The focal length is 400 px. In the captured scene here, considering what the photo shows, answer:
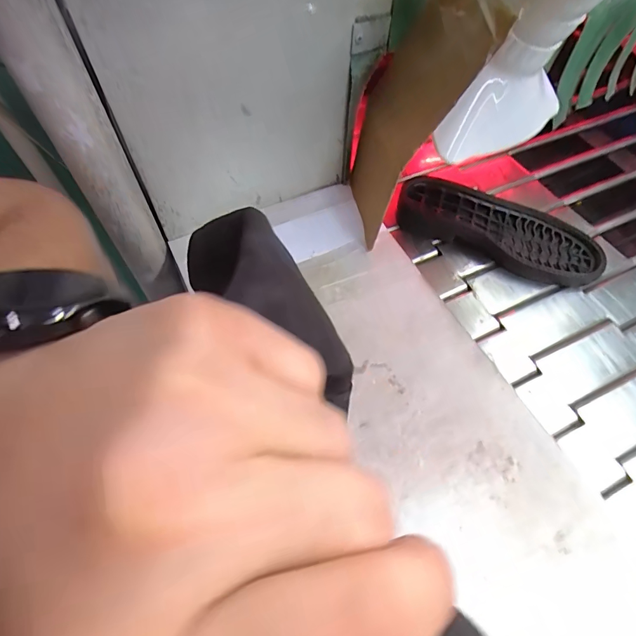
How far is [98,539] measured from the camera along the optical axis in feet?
0.205

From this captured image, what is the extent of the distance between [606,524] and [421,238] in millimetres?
363

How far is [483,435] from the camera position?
14.22 inches

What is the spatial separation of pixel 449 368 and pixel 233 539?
1.157ft

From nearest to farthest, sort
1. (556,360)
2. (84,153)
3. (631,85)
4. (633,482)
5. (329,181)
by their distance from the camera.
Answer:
(84,153)
(633,482)
(556,360)
(329,181)
(631,85)

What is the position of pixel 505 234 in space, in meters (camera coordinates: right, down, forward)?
(0.251, -0.112, 0.538)

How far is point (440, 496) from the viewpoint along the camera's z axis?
1.106ft

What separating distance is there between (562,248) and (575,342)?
5.37 inches

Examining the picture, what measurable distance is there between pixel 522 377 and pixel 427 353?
0.438 ft

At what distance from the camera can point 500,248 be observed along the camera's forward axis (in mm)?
531

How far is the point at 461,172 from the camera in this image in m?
0.628

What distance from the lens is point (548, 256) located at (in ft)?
1.729

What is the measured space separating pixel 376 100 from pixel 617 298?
38.4cm

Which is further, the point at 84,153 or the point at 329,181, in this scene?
the point at 329,181

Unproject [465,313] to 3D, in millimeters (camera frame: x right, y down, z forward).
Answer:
(180, -5, 491)

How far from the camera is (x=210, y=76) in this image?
338 mm

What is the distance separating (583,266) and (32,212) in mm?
578

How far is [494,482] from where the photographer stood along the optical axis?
343mm

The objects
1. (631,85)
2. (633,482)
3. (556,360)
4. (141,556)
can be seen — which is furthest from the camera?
(631,85)

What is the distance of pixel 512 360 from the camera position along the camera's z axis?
462 millimetres

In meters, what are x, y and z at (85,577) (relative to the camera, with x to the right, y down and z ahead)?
(-0.036, 0.040, 0.062)

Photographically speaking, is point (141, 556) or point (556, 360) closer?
point (141, 556)
